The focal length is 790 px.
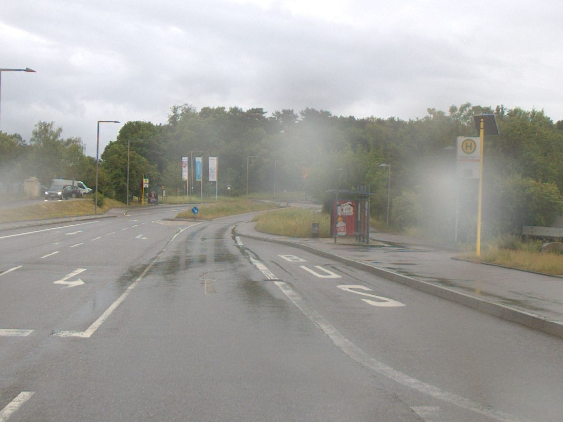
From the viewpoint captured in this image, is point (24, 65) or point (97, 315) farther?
point (24, 65)

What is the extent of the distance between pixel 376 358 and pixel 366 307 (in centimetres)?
411

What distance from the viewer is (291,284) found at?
49.4 feet

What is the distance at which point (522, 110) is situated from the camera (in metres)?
62.2

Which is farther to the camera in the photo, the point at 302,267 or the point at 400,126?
the point at 400,126

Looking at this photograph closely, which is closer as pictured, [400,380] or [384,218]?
[400,380]

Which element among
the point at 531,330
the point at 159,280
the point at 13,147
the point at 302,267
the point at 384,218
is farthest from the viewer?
the point at 13,147

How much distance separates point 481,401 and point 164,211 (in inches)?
2530

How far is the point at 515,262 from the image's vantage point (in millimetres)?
19578

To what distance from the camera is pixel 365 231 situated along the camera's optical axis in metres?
37.3

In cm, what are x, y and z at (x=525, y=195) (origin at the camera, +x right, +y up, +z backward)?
(1236, 76, -4099)

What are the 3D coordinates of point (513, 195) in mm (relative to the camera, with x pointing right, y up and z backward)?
(11798, 759, -40983)

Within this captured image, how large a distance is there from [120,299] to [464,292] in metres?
6.10

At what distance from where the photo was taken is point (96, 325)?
9526 millimetres

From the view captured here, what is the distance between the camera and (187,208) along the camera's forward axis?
77147mm

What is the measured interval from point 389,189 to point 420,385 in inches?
2029

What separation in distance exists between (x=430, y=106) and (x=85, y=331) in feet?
181

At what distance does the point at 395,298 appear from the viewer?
1298cm

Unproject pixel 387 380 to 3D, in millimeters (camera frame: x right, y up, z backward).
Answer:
(932, -1419, -7007)

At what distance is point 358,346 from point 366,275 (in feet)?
28.8

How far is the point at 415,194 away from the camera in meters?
52.4

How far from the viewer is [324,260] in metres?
22.1

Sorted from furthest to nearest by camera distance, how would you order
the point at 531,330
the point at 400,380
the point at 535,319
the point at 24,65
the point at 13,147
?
the point at 13,147
the point at 24,65
the point at 535,319
the point at 531,330
the point at 400,380
